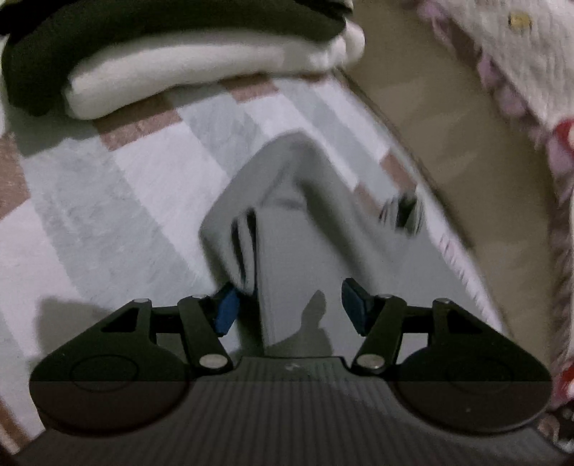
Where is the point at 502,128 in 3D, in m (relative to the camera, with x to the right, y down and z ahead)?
(0.331, -0.151, 0.298)

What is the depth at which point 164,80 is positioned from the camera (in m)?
0.153

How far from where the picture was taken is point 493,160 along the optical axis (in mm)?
332

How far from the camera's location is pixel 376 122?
386 mm

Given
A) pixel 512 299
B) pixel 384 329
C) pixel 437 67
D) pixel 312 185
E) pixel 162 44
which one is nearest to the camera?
pixel 384 329

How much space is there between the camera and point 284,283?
161 millimetres

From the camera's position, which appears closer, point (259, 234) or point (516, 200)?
point (259, 234)

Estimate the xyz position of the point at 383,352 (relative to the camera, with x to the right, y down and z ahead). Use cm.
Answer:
(2.6, 3.5, 6.5)

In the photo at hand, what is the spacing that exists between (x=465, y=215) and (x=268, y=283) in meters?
0.418

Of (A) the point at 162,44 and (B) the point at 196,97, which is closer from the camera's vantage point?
(A) the point at 162,44

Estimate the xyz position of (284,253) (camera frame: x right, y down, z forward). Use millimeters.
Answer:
(-3, 18, 170)

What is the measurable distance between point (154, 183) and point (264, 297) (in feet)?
0.336

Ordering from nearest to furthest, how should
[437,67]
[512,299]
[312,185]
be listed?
[312,185]
[437,67]
[512,299]

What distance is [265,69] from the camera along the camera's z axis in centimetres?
25.4

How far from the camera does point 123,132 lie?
158 mm

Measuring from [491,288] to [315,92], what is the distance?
1.628 ft

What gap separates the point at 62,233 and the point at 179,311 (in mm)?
97

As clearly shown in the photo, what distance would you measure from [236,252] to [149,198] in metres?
0.067

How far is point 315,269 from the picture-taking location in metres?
0.178

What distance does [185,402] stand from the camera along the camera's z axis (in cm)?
4.6

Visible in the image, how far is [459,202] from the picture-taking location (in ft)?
1.327

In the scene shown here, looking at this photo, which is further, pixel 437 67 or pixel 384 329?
pixel 437 67

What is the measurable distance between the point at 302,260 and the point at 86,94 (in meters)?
0.176
